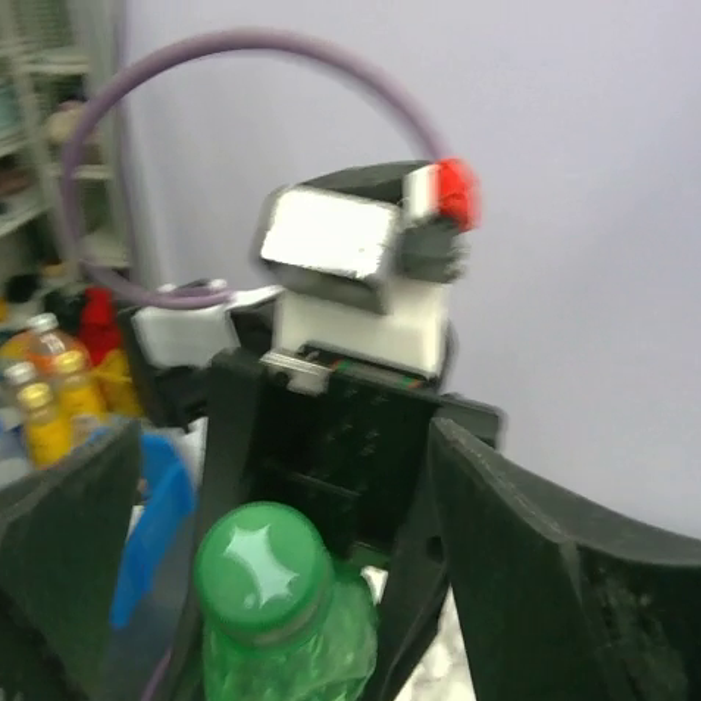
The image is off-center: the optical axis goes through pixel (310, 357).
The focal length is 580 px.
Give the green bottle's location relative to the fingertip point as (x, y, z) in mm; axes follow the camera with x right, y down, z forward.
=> (2, 37, -25)
